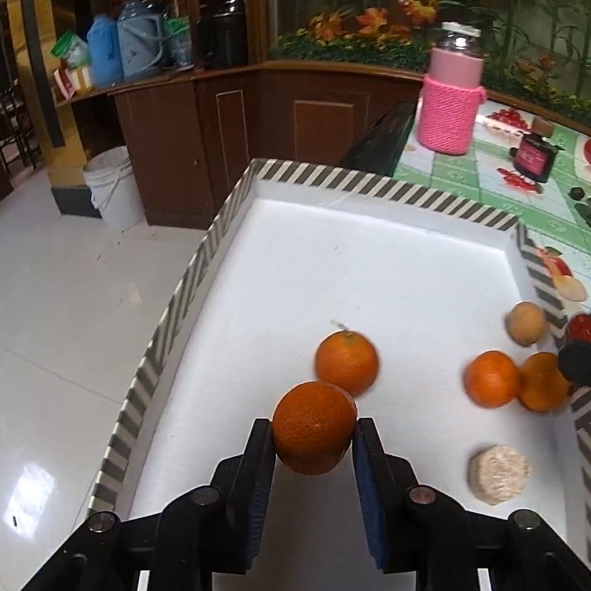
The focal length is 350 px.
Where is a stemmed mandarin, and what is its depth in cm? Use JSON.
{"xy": [347, 362], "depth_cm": 15.5}
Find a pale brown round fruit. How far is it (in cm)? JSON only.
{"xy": [527, 324], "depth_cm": 19.3}
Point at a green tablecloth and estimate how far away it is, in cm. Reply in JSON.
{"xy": [478, 158], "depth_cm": 40.8}
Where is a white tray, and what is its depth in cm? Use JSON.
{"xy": [387, 261], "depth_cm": 23.8}
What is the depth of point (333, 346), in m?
0.159
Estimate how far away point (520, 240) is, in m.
0.242
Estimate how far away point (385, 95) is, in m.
1.002
